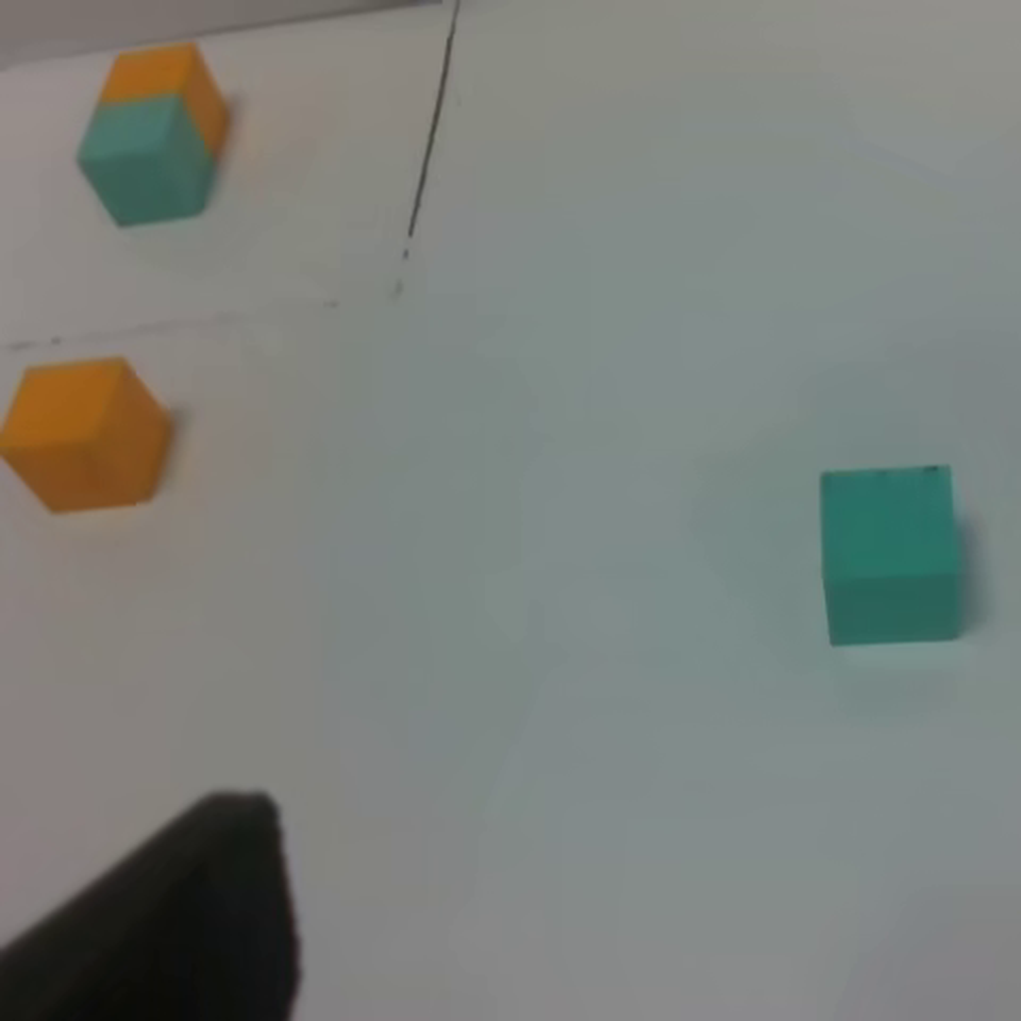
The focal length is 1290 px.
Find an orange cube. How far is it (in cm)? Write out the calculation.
Location: (84, 432)
Endpoints: (77, 361), (94, 509)
Apparent size = √((94 − 77)² + (509 − 361)²) = 149 px
True size ≈ 5.4 cm
Distance from the camera = focal length × true size / apparent size = 1290 × 5.4 / 149 = 46.8 cm
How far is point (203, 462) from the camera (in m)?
0.493
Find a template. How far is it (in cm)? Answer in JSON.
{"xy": [277, 256], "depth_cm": 56.6}
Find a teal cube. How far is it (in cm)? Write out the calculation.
Location: (888, 554)
Endpoints: (889, 468), (898, 644)
Apparent size = √((898 − 889)² + (644 − 468)²) = 176 px
True size ≈ 5.5 cm
Distance from the camera = focal length × true size / apparent size = 1290 × 5.5 / 176 = 40.3 cm
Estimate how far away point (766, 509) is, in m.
0.444
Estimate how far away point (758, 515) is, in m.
0.442
